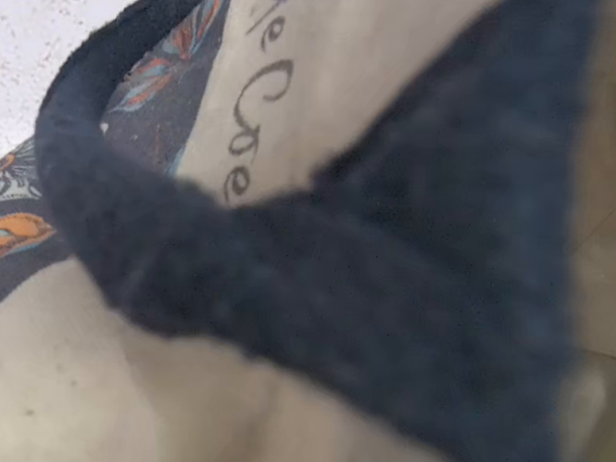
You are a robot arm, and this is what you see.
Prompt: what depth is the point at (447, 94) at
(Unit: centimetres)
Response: About 6.8 centimetres.

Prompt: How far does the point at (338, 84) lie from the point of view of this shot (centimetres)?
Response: Depth: 8.0 centimetres.

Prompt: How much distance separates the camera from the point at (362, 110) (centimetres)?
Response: 7.5 centimetres or so.

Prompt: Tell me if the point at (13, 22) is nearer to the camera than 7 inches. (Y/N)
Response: N

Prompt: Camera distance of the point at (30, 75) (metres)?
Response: About 0.449 metres.

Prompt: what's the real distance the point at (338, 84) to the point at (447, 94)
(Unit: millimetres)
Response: They're about 16 millimetres apart.

